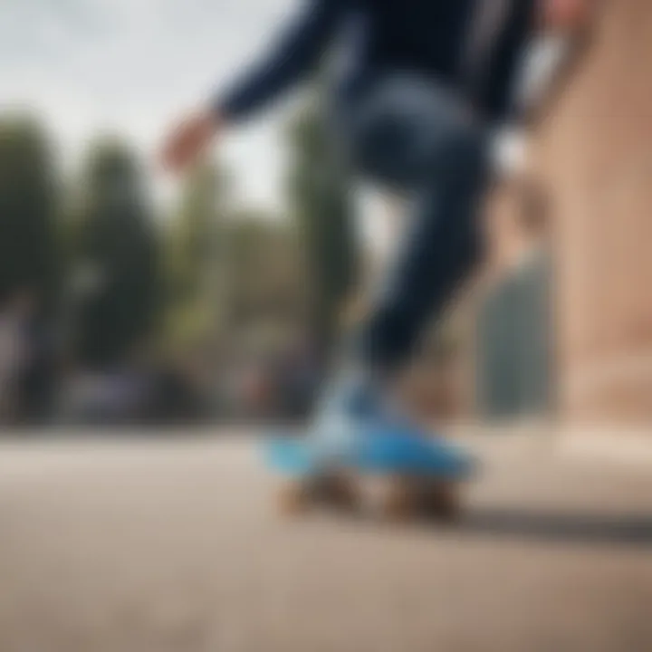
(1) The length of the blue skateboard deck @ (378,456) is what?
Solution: 0.56 metres
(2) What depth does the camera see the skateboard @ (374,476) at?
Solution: 3.74 metres
